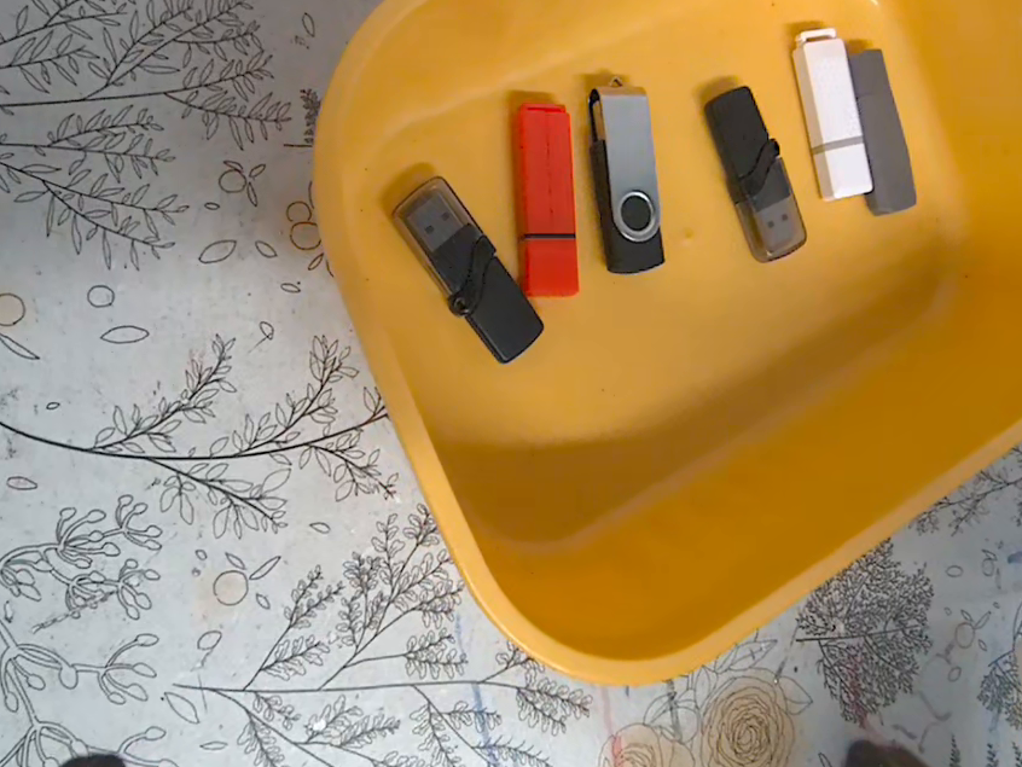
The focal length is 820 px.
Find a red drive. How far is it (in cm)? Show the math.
Location: (543, 125)
Edge pixels: (542, 106), (550, 296)
Size in the image = sqrt((550 - 542)^2 + (296 - 106)^2) = 190 px
True size ≈ 5.5 cm
Depth = focal length * true size / size in the image = 820 * 5.5 / 190 = 23.7 cm
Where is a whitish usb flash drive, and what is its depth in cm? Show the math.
Location: (824, 69)
Edge pixels: (817, 29), (846, 196)
Size in the image = sqrt((846 - 817)^2 + (196 - 29)^2) = 169 px
True size ≈ 5.5 cm
Depth = focal length * true size / size in the image = 820 * 5.5 / 169 = 26.7 cm
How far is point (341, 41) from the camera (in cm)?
24.0
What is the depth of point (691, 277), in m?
0.271
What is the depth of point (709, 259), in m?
0.274
